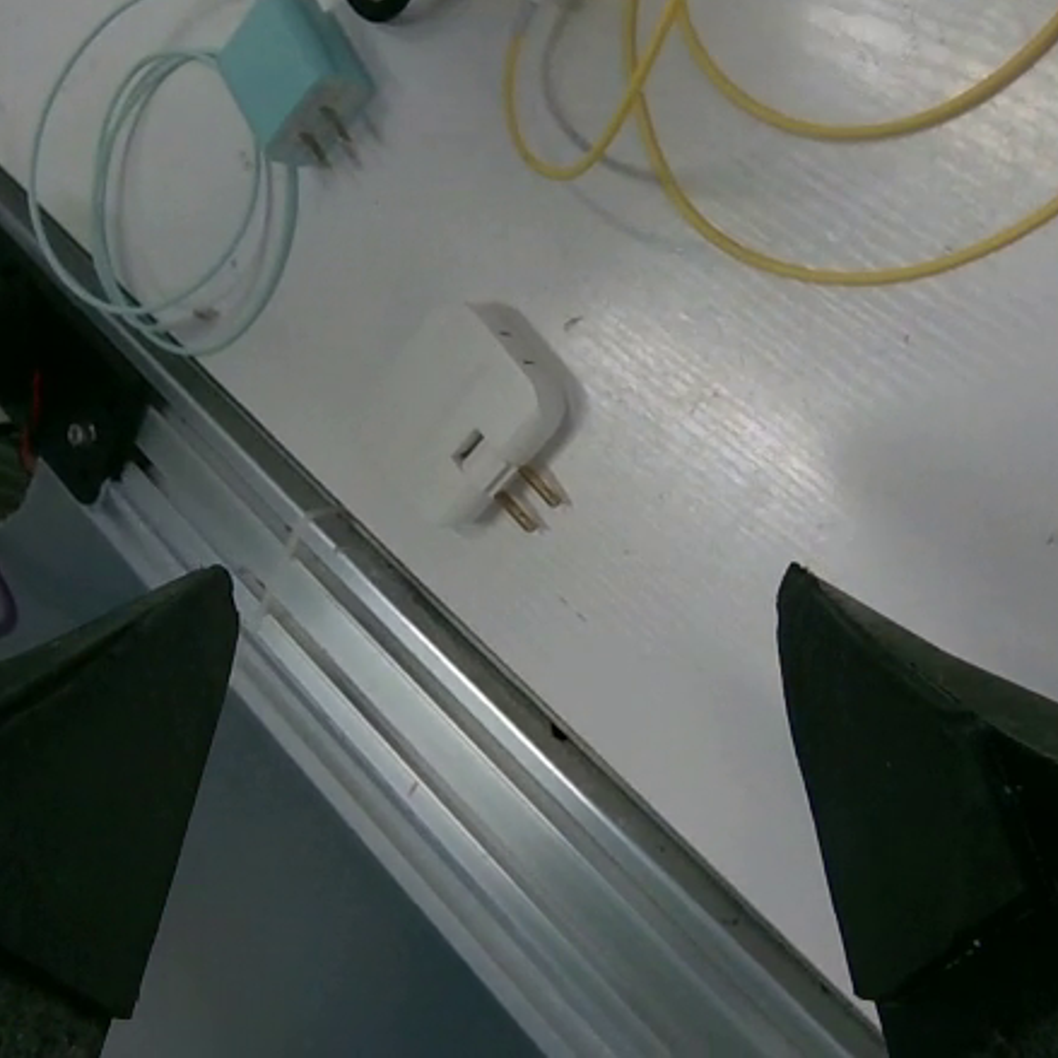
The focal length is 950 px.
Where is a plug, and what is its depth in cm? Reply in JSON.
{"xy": [292, 71], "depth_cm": 32.0}
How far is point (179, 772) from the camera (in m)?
0.127
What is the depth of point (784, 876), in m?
0.270
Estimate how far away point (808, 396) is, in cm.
25.6
